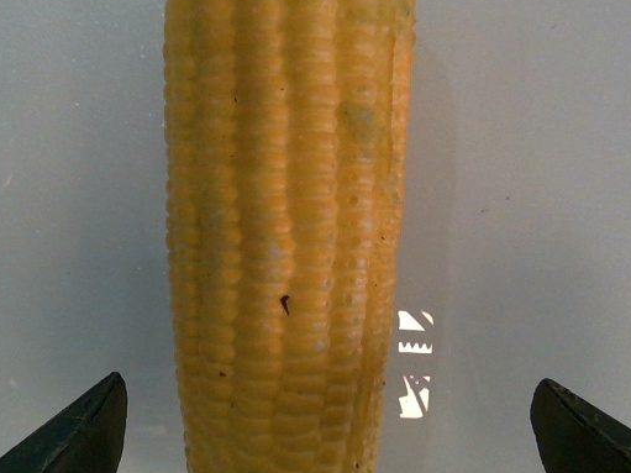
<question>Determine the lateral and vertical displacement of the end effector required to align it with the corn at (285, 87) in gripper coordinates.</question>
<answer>left 8 mm / up 58 mm</answer>
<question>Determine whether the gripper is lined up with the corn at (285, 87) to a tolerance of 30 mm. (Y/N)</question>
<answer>N</answer>
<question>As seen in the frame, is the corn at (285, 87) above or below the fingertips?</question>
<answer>above</answer>
